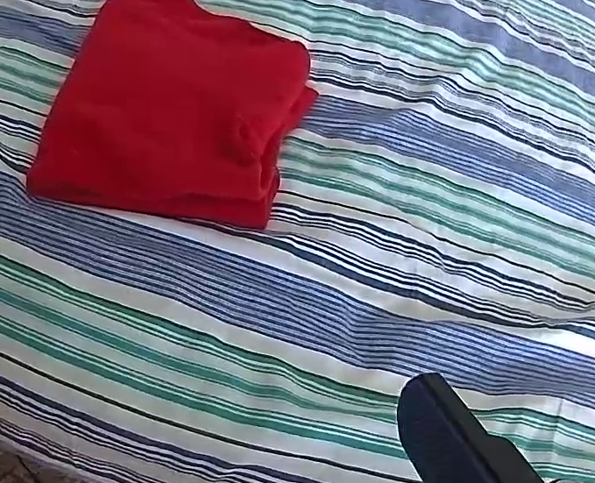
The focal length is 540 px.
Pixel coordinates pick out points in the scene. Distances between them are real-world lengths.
Q1. What's the straight distance from point (50, 72) over to point (439, 26)?
A1. Around 415 mm.

Q2. Which one is more in the foreground, point (439, 26) or point (368, 364)?
A2. Looks like point (368, 364).

Q3. Identify whichever of point (50, 72) and point (273, 416) lies farther from the camera.
A3. Farther: point (50, 72)

